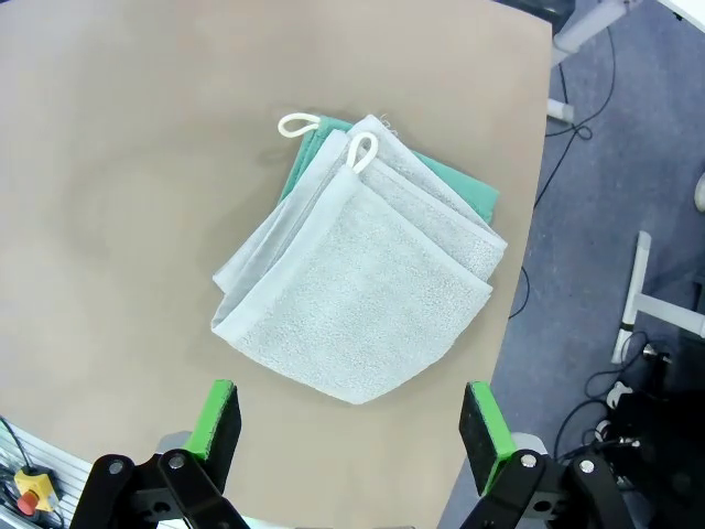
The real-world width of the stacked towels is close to 0.18 m.
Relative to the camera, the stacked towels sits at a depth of 0.30 m.
